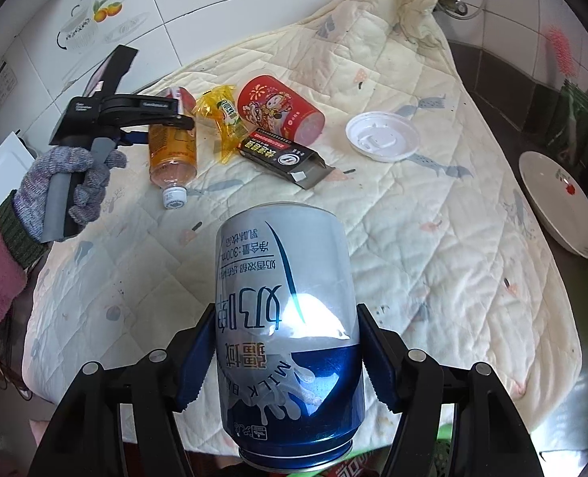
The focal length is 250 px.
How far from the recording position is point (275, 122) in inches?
10.92

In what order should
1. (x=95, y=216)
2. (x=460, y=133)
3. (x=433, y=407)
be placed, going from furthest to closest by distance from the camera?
(x=460, y=133), (x=95, y=216), (x=433, y=407)

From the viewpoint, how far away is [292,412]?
0.067m

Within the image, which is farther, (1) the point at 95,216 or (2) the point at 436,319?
(1) the point at 95,216

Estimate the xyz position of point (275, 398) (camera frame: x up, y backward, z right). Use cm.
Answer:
(-5.3, -7.0, -0.6)

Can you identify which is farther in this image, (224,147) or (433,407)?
(224,147)

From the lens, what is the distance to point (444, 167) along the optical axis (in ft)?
0.802

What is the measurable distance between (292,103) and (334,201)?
134mm

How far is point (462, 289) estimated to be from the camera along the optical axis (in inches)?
6.76

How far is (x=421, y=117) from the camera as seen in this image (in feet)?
0.914

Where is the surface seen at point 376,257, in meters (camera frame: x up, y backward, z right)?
(-0.016, -0.204, 0.072)

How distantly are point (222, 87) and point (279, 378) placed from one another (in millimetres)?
335

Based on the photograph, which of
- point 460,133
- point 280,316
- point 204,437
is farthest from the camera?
point 460,133

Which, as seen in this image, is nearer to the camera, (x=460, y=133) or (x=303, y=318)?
(x=303, y=318)

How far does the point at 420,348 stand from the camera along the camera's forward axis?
154 mm

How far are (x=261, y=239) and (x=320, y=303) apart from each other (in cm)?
3.2

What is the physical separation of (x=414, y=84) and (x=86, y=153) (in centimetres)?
42.1

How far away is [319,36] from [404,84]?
5.65 inches

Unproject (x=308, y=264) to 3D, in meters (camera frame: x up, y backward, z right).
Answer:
(-0.010, -0.090, 0.005)

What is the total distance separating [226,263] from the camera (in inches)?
3.84

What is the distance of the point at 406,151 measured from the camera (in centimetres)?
26.6

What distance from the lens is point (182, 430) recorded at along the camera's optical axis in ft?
0.472

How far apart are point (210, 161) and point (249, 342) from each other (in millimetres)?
301
